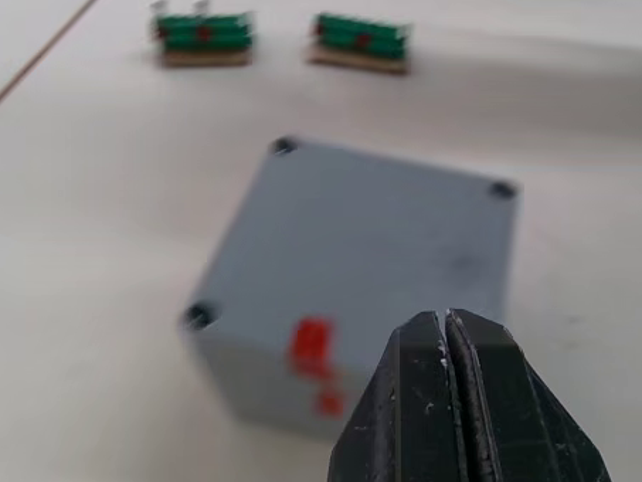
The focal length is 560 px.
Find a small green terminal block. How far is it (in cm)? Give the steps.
Pixel: (352, 43)
Opposite edges: (313, 36), (406, 49)
Apparent size = sqrt((406 - 313)^2 + (49 - 36)^2) = 94 px
Real size: about 4.8 cm
Distance from the camera = focal length * real size / apparent size = 560 * 4.8 / 94 = 28.6 cm
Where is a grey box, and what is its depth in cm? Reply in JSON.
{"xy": [346, 243], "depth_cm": 14.6}
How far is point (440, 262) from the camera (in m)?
0.14
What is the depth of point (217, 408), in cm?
17.1
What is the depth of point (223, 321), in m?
0.13
